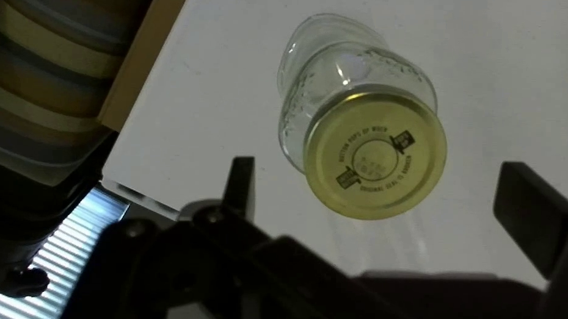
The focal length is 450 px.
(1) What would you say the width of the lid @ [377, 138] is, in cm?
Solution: about 6.4 cm
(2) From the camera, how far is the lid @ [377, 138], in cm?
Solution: about 19.6 cm
